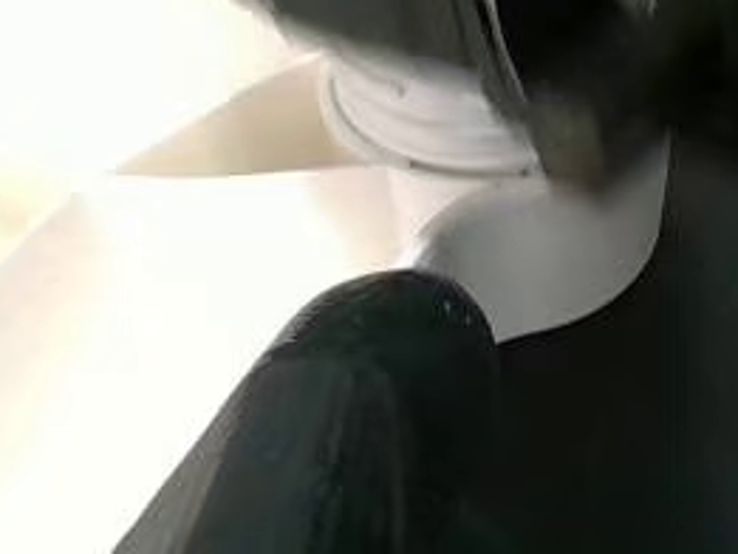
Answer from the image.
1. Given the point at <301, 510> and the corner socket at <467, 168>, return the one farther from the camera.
corner socket at <467, 168>
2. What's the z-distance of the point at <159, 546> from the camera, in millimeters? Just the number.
66
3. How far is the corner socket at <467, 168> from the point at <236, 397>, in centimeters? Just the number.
9.7
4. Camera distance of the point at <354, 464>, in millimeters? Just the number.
69
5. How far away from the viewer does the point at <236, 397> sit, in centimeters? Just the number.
8.2
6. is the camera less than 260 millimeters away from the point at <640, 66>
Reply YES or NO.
YES
